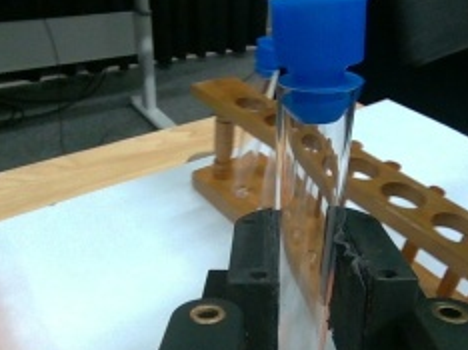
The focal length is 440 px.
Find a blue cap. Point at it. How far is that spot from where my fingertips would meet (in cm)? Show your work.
Where the fingertips would meet: at (299, 261), depth: about 11.4 cm
Blue cap: at (317, 19), depth: about 5.9 cm
Ahead = object depth - fingertip depth = 5.9 - 11.4 = -5.5 cm
Right of the fingertips: about -0.2 cm
Down from the fingertips: about -3.7 cm
Total distance = sqrt(ahead^2 + right^2 + down^2) = sqrt((-5.5)^2 + (-0.2)^2 + (-3.7)^2) = 6.6 cm
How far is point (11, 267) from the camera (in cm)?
26.8
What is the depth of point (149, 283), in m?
0.269
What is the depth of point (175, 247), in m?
0.295
